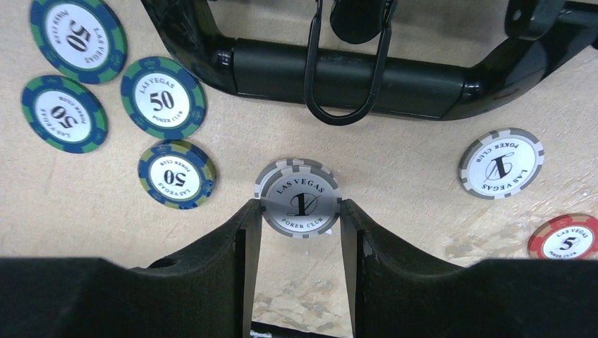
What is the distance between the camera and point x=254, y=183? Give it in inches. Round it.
around 7 in
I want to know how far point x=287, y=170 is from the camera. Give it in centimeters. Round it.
around 14 cm
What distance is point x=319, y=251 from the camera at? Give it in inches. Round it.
around 7 in
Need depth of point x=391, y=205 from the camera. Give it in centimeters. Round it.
around 17 cm
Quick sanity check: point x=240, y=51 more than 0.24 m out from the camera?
no
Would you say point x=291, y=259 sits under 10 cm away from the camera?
no
